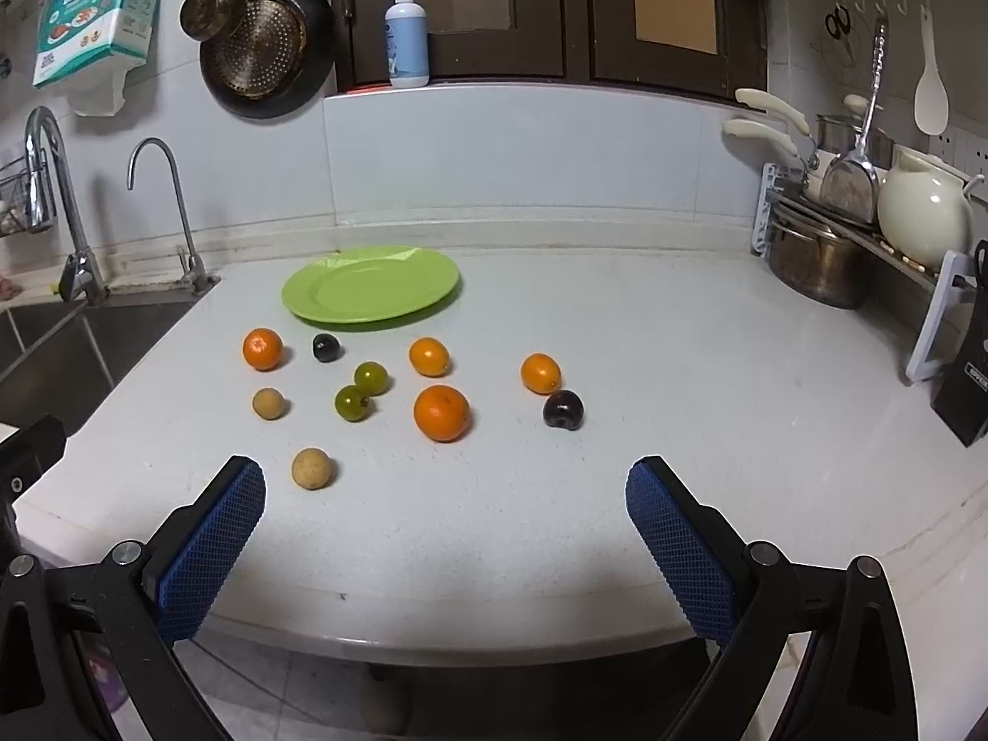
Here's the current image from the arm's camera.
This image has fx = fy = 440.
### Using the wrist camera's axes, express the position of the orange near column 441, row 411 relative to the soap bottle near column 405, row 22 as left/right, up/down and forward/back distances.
53 mm to the right / 487 mm down / 207 mm back

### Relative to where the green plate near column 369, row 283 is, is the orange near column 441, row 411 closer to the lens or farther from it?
closer

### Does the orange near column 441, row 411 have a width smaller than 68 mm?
yes

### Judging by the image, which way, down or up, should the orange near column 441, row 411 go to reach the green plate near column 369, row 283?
up

